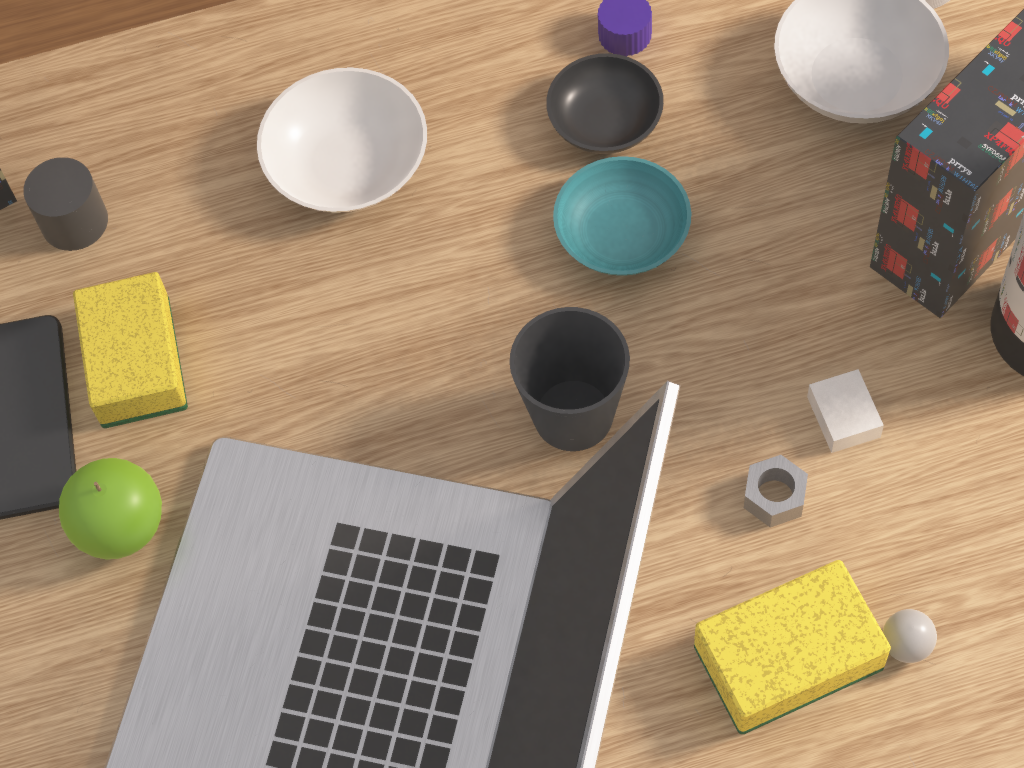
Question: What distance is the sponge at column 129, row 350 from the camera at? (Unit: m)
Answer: approx. 1.38 m

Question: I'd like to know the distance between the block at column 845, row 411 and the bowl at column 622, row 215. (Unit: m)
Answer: approx. 0.22 m

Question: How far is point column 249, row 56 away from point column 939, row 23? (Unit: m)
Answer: approx. 0.51 m

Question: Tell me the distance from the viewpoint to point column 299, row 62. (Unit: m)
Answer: approx. 1.53 m

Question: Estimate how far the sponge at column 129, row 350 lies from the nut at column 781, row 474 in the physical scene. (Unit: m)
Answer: approx. 0.45 m

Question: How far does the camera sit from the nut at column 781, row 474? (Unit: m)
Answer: approx. 1.34 m

